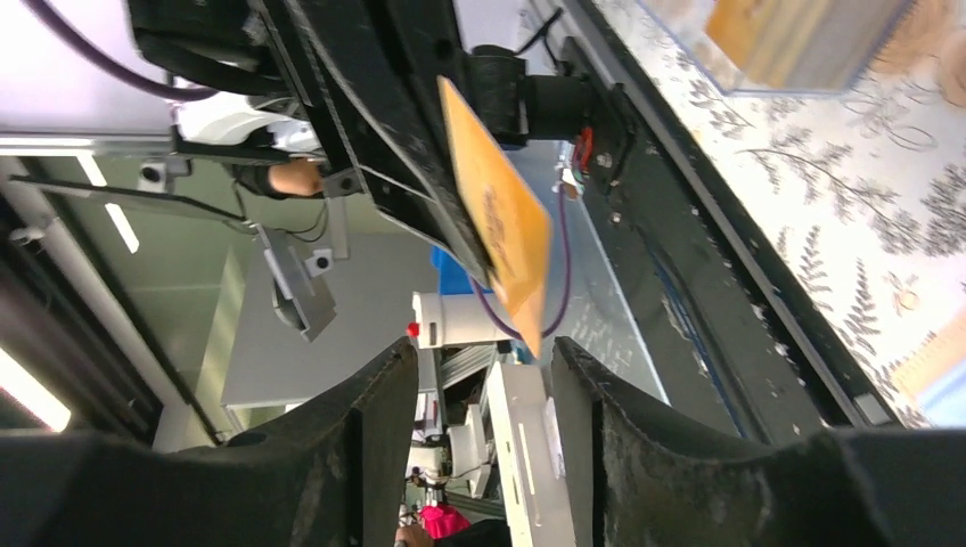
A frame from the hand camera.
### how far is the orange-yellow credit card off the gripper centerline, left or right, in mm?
Approximately 6 millimeters right.

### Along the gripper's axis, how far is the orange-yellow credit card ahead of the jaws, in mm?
17 millimeters.

